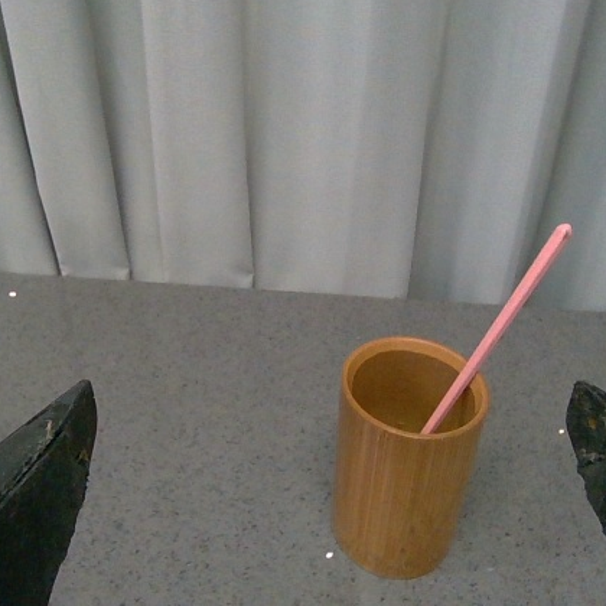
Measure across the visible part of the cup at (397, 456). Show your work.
Real size ≈ 7.4 cm
Edge pixels: (338, 450), (471, 465)
Size in pixels = √((471 - 338)² + (465 - 450)²) = 134 px
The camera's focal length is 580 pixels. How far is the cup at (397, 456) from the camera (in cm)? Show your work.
Distance from the camera = focal length × real size / size in pixels = 580 × 7.4 / 134 = 32.0 cm
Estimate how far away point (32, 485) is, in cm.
7.7
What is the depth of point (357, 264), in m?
0.607
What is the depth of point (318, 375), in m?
0.517
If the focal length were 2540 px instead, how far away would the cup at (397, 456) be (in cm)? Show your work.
Distance from the camera = focal length × real size / size in pixels = 2540 × 7.4 / 134 = 140.3 cm
